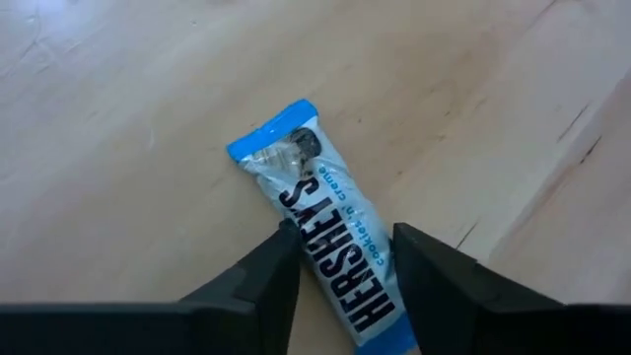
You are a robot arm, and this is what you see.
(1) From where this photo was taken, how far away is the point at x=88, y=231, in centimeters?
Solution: Estimated at 9.9 cm.
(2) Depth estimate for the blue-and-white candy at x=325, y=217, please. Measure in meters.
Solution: The depth is 0.098 m.
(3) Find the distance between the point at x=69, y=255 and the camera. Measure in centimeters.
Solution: The depth is 9.7 cm.
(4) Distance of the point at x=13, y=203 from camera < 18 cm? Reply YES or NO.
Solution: YES
